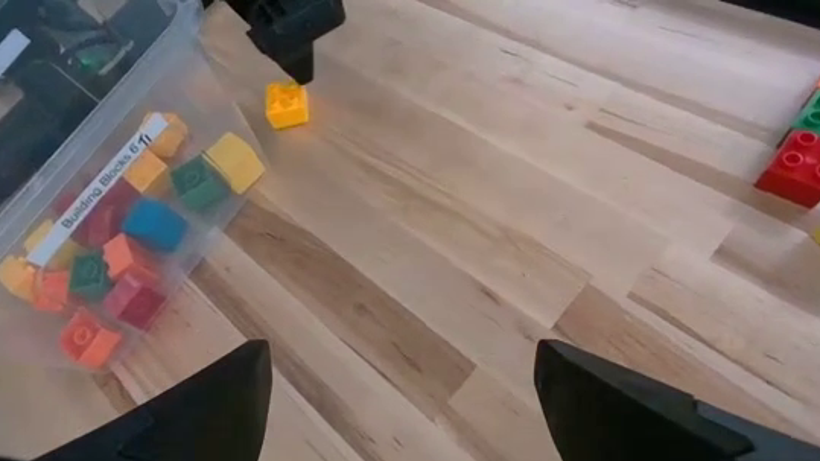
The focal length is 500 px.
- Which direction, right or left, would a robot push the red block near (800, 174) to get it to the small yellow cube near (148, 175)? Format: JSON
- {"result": "left"}
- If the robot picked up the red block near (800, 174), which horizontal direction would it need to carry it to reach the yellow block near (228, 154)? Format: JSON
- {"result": "left"}
